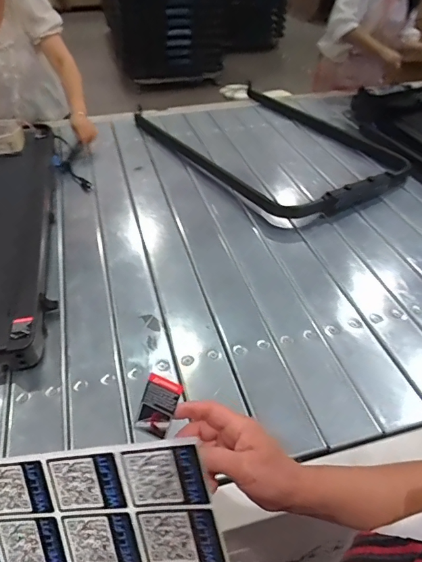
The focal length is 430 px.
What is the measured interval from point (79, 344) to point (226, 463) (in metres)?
0.58

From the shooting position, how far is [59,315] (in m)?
0.93

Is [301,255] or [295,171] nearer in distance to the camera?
[301,255]

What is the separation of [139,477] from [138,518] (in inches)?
1.02

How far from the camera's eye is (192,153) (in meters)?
1.51

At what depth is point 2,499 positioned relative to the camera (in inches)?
10.99

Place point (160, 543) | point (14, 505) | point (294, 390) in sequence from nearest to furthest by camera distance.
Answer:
point (160, 543)
point (14, 505)
point (294, 390)

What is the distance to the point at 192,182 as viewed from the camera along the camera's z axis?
4.549 ft

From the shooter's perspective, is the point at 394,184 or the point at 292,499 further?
the point at 394,184

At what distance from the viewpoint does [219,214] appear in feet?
4.12

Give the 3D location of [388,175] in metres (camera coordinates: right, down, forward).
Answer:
(0.543, -0.324, 1.323)

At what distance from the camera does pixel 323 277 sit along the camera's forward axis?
3.444 feet

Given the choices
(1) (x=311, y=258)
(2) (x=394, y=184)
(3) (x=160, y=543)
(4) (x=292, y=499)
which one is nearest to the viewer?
(3) (x=160, y=543)

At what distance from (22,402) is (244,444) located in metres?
0.52

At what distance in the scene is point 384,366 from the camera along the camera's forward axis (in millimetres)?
841

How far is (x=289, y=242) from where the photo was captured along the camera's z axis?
1125 mm

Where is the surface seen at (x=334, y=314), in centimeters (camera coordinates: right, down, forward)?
(26.4, 7.2, 91.9)

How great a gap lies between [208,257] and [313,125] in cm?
90.1

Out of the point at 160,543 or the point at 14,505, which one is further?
the point at 14,505

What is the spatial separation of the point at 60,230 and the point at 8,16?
94.7 cm

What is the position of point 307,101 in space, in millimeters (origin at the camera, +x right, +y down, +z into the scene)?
(428, -793, 1902)

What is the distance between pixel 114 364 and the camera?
32.70 inches

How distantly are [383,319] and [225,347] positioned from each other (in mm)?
342
